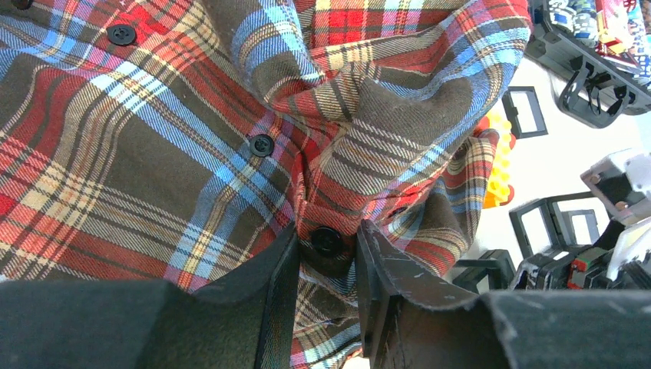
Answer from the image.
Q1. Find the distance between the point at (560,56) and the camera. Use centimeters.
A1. about 45.7 centimeters

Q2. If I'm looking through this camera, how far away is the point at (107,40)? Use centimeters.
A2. about 15.8 centimeters

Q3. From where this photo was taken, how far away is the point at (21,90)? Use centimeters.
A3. about 14.2 centimeters

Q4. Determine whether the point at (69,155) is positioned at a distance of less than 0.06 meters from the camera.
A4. no

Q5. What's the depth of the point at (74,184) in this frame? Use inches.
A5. about 6.0 inches

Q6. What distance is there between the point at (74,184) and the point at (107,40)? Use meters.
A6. about 0.071 meters

